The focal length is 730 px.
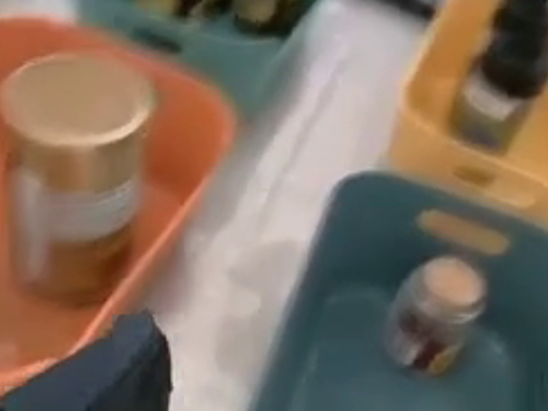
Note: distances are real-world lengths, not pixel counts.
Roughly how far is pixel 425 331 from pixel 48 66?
0.212 meters

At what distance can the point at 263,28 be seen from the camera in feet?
1.836

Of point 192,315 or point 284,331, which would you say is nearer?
point 284,331

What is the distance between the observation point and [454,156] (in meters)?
0.402

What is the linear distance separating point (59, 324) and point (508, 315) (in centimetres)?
23.4

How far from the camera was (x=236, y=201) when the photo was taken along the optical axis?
0.446 metres

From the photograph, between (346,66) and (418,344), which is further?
(346,66)

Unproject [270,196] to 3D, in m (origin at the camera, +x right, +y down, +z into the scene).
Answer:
(-0.002, -0.005, 0.454)

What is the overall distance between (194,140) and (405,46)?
289 mm

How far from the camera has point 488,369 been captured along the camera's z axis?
0.389 metres

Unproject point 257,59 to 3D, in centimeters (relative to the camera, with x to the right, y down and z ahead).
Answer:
(-0.9, -8.6, 43.3)

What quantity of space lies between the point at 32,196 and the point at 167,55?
158 millimetres

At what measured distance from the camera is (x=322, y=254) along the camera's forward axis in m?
0.344

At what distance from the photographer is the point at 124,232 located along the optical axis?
1.123ft

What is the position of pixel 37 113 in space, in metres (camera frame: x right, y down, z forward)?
(-0.094, -0.037, 0.294)

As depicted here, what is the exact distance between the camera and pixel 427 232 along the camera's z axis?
0.379 metres

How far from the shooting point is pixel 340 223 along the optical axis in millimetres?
360

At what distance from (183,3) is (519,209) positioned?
0.264 meters

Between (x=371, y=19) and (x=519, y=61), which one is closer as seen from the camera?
(x=519, y=61)

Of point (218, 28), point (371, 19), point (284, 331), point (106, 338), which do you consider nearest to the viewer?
point (106, 338)

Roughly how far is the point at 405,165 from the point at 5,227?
0.738ft

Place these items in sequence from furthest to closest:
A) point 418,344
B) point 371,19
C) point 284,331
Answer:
1. point 371,19
2. point 418,344
3. point 284,331

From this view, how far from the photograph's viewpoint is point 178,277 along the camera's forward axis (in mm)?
395
